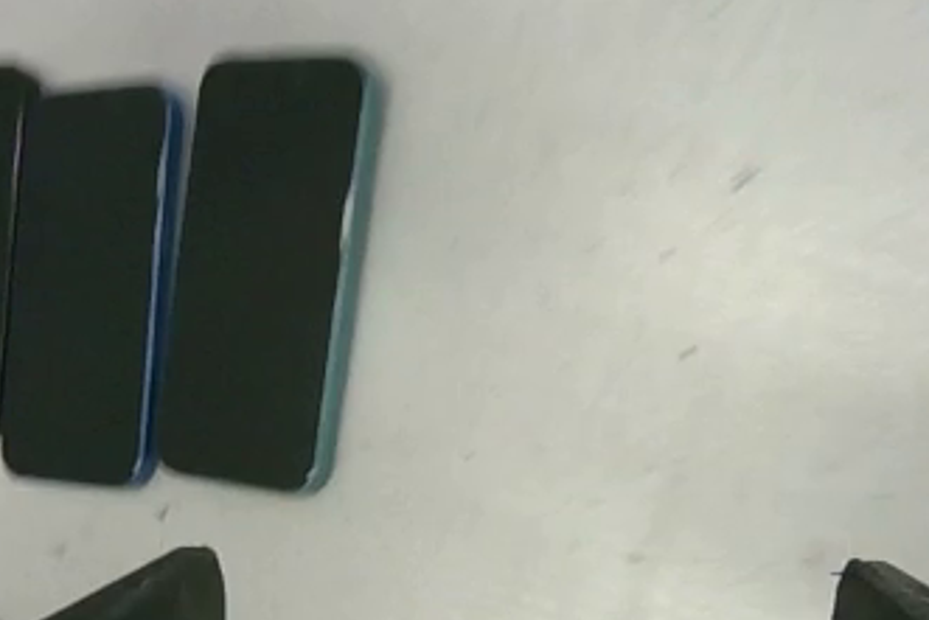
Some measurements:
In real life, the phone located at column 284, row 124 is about 14.1 centimeters long.
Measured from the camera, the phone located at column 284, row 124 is 36.8 centimeters away.
